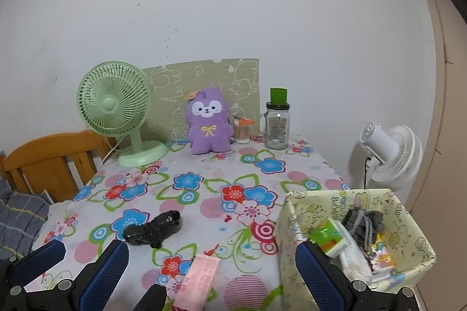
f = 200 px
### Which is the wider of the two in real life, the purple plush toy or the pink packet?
The purple plush toy

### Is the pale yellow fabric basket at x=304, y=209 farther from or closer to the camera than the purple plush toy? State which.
Closer

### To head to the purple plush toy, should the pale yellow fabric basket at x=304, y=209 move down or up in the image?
Up

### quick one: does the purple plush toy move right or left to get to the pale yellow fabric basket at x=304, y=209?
Right

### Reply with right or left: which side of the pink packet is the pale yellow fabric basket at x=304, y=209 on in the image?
Right

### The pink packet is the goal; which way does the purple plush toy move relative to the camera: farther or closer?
Closer

